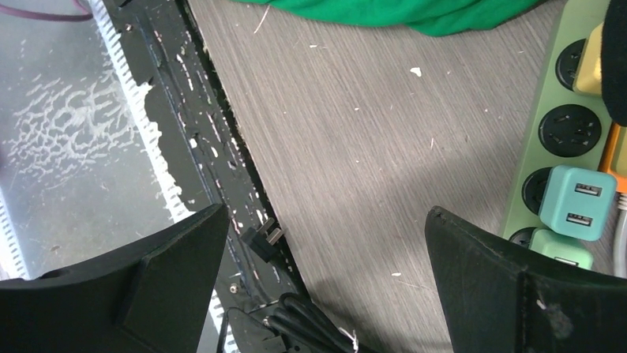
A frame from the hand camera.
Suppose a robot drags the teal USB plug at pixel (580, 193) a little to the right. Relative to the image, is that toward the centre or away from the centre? away from the centre
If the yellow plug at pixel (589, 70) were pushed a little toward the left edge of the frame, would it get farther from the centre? no
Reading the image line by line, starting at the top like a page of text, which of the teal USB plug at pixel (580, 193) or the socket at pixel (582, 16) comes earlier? the socket
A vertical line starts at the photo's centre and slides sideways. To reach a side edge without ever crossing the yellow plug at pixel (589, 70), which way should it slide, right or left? left
